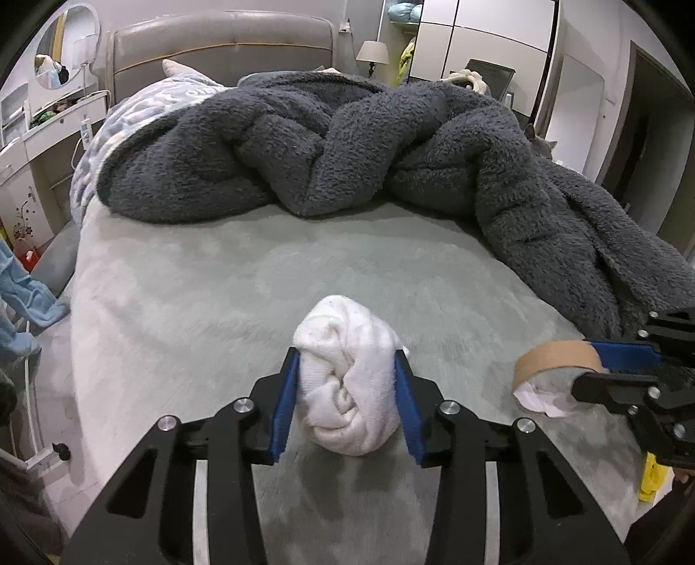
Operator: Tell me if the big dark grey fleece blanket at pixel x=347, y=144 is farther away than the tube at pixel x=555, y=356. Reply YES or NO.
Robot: YES
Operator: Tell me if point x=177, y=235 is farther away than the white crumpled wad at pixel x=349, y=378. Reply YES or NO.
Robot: YES
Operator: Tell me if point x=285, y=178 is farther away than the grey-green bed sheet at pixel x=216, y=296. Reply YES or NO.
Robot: YES
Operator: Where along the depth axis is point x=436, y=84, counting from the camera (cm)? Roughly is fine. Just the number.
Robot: 24
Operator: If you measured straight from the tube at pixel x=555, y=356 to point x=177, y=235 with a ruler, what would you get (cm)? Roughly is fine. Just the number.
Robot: 32
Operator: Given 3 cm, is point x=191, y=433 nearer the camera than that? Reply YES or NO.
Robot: NO
